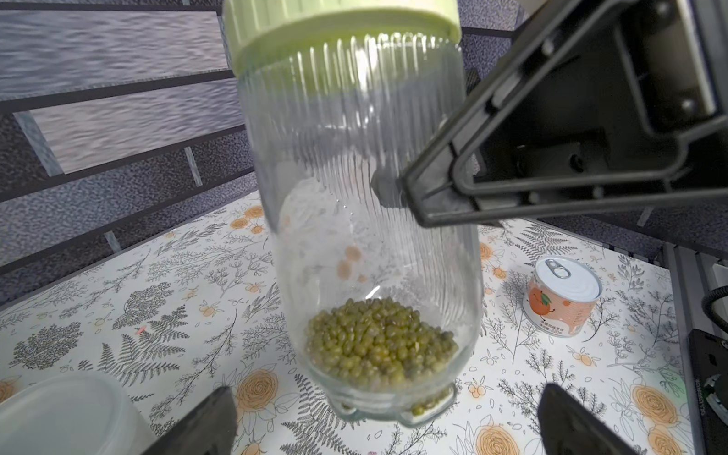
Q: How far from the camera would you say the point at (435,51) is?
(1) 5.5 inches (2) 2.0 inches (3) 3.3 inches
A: (3)
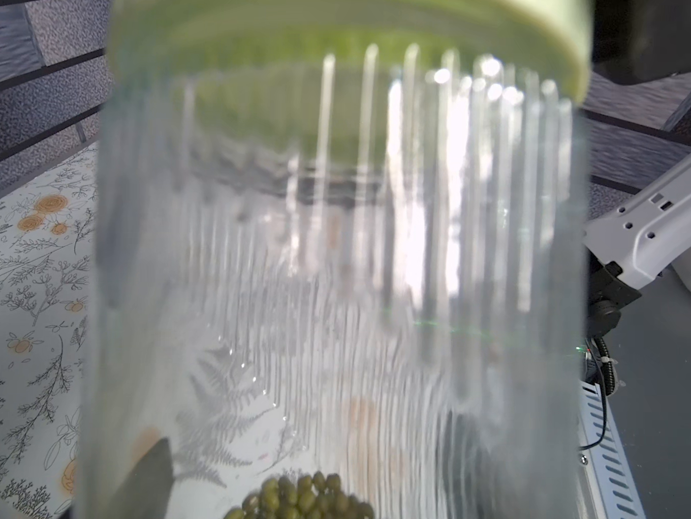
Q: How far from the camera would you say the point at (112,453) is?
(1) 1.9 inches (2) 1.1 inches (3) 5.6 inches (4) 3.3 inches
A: (1)
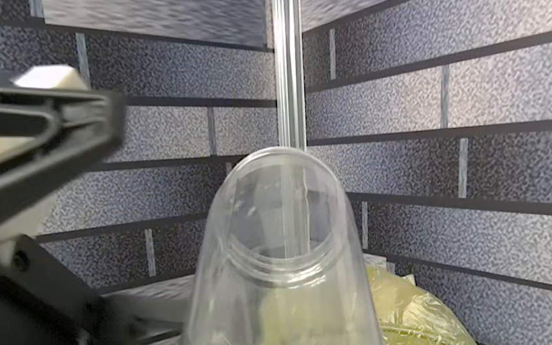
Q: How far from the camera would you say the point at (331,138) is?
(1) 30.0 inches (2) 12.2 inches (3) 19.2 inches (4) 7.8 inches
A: (1)
